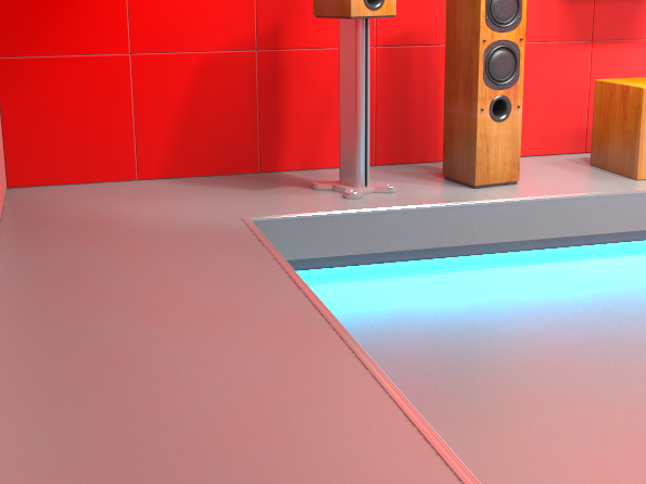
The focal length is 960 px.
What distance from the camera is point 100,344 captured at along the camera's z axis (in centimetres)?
209

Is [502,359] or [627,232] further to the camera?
[627,232]

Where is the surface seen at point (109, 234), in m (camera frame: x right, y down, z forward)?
(-0.67, -0.02, 3.01)

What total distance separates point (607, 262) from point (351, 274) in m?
0.96

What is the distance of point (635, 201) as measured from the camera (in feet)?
11.7

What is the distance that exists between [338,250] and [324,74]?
0.96 metres

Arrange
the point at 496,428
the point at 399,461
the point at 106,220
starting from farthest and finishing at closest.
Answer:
the point at 106,220 → the point at 496,428 → the point at 399,461

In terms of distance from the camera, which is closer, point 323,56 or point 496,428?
point 496,428

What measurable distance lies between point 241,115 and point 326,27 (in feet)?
1.63

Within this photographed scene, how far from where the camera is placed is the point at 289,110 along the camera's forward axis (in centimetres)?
394

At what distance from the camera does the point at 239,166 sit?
3.94 meters

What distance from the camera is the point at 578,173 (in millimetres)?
3907

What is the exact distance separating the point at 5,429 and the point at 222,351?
0.50 metres

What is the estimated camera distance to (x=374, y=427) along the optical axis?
66.7 inches

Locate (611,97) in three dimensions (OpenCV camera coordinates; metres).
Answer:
(1.16, -0.58, 3.87)

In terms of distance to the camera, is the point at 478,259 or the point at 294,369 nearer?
the point at 294,369

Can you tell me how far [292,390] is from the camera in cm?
185

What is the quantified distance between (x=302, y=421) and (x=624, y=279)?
1968 millimetres

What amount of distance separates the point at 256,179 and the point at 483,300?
3.73 ft

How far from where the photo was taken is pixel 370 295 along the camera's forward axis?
3198 millimetres

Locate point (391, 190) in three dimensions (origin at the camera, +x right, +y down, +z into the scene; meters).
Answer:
(0.25, -0.19, 3.56)

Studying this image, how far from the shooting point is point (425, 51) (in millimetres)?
4032

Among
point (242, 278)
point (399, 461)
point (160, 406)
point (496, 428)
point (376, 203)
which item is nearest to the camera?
point (399, 461)
